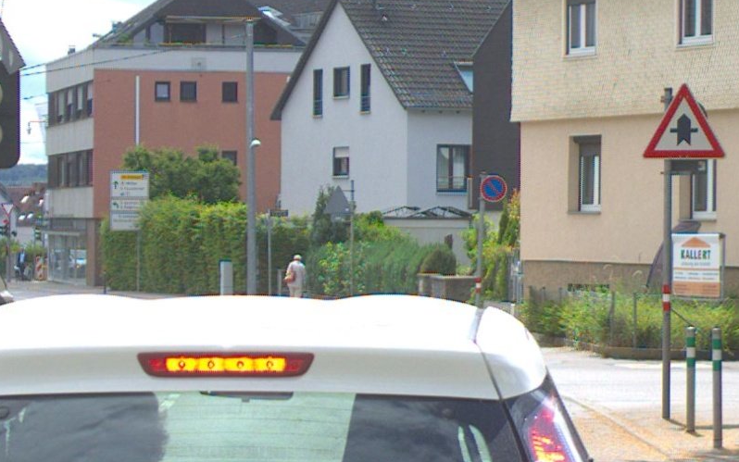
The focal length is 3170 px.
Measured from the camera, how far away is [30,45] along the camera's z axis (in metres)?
29.9

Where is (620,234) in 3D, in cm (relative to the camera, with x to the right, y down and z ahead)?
(445, 6, 5626)

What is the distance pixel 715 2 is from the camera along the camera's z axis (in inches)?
2095

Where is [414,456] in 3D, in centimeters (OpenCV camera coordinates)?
(7, 37, 522)

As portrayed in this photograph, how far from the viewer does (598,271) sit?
57.0m

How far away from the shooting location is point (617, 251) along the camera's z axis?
56294 millimetres

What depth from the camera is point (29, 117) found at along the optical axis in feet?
98.9

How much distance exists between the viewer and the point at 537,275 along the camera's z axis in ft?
205

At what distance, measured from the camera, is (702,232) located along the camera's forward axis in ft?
168

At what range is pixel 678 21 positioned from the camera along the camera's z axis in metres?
54.2

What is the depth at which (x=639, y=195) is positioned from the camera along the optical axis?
5560cm

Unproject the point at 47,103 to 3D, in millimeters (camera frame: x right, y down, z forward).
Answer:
(-3054, -1201, 30144)
